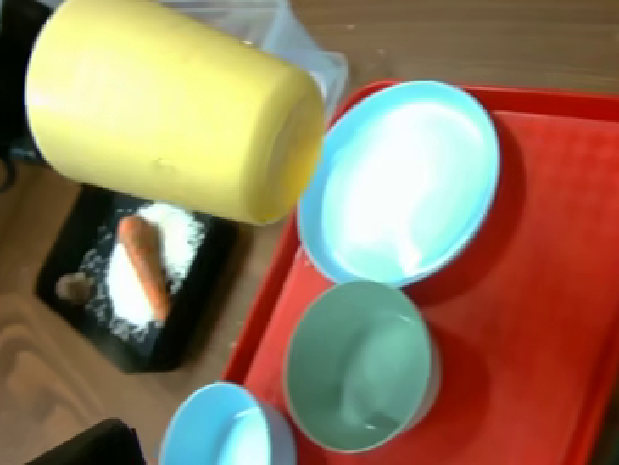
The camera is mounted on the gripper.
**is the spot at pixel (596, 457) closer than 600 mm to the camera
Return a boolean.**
True

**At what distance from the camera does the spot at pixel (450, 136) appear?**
Looks like 442 mm.

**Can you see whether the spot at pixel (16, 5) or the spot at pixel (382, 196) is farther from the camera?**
My answer is the spot at pixel (382, 196).

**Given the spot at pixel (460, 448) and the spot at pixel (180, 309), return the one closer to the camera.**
Pretty sure it's the spot at pixel (460, 448).

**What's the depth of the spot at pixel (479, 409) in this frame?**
357 mm or so.

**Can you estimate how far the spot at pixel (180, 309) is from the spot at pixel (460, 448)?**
approx 294 mm

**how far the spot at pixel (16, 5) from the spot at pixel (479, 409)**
Approximately 335 mm.

